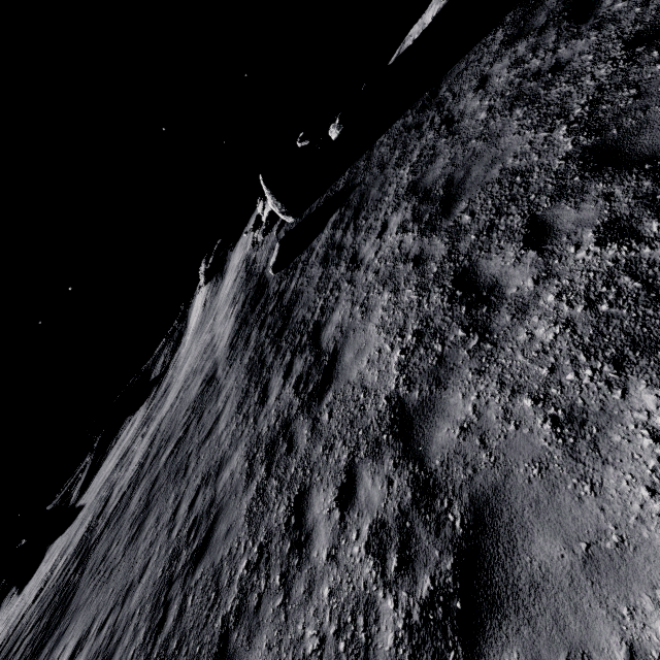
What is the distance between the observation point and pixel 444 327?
15.0 feet

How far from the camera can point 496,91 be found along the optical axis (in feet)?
23.1

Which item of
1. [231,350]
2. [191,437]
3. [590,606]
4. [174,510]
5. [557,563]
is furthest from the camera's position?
[231,350]

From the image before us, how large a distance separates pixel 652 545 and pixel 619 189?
139 inches

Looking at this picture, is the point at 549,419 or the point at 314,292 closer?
the point at 549,419

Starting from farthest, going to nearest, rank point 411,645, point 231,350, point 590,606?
point 231,350
point 411,645
point 590,606

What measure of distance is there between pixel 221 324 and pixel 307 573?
15332 millimetres

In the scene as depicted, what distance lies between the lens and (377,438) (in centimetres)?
446

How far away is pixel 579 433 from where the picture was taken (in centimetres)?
267

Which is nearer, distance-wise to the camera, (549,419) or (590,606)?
(590,606)

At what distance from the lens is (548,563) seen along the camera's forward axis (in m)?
2.38

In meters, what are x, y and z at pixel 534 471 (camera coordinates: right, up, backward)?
(1.72, -1.19, -2.77)

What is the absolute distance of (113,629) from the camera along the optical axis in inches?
307

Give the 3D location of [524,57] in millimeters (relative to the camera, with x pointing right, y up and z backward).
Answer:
(4024, 5647, -6832)

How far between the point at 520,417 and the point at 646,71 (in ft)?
16.0

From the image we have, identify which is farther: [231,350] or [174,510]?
[231,350]

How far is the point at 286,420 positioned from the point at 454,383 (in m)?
3.93

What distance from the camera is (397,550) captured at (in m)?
3.35

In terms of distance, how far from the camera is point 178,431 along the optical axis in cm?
1346

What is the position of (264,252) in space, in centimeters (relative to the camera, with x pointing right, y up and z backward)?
(-333, 396, -1680)

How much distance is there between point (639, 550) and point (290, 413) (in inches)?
218

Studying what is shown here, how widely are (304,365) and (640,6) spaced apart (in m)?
8.14

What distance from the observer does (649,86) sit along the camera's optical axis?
4.10m
